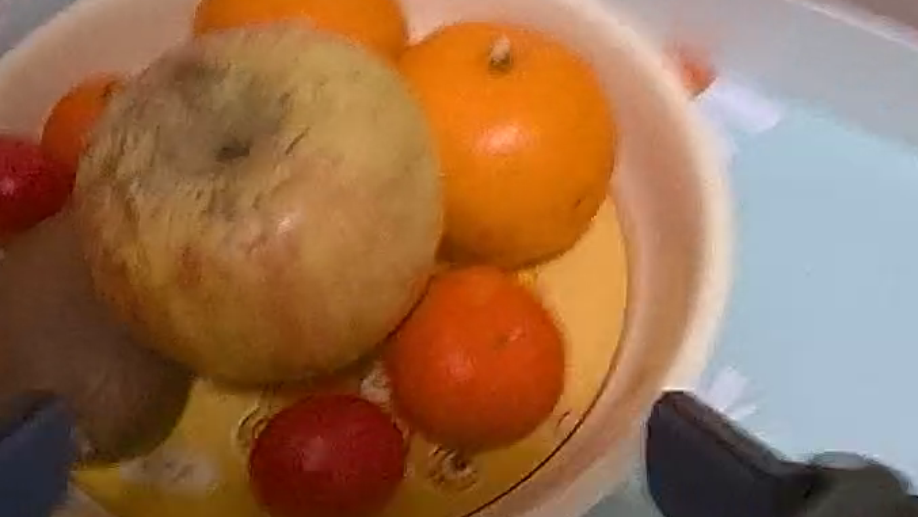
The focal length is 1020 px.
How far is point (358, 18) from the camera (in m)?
0.257
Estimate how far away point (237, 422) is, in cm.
22.7
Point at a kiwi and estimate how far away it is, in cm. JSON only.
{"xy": [38, 326], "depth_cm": 20.7}
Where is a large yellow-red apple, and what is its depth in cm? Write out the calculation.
Pixel: (256, 197)
Edge pixels: (81, 235), (438, 176)
Size in pixels = sqrt((438 - 81)^2 + (235 - 176)^2) = 362 px
True size: about 6.8 cm
Distance from the camera = focal length * true size / size in pixels = 1020 * 6.8 / 362 = 19.2 cm
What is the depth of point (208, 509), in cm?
21.3
